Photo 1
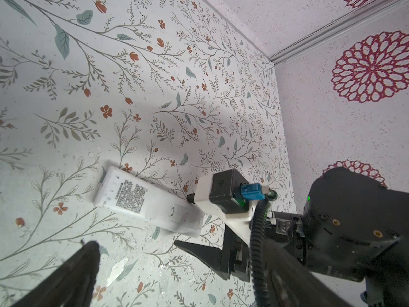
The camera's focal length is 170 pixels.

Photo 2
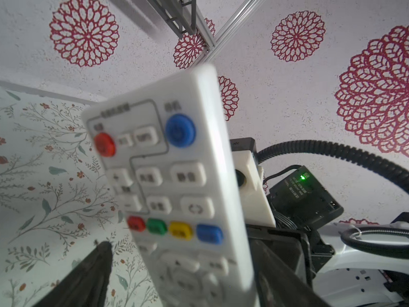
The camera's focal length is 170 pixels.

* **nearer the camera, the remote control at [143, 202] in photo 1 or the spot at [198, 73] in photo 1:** the remote control at [143, 202] in photo 1
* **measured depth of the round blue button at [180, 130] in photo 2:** 5.7 cm
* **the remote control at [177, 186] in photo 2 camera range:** 6.7 cm
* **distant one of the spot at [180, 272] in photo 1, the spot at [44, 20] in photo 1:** the spot at [180, 272] in photo 1
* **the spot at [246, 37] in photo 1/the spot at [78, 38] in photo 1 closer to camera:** the spot at [78, 38] in photo 1
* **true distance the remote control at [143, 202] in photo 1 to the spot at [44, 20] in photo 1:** 24.1 cm
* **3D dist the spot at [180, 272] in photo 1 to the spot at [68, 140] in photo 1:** 24.9 cm
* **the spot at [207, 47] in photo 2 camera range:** 75.5 cm
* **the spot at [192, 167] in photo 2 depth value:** 6.1 cm
